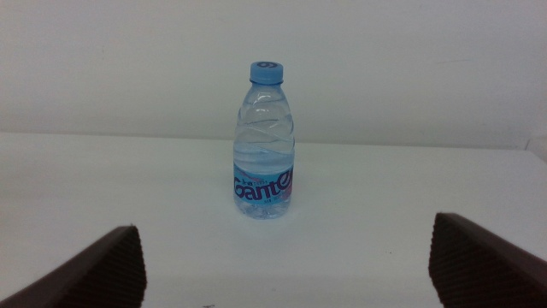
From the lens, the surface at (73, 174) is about fifty centimetres away.
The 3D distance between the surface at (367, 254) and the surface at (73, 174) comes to thirty-seven centimetres.
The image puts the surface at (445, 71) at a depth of sixty-two centimetres.
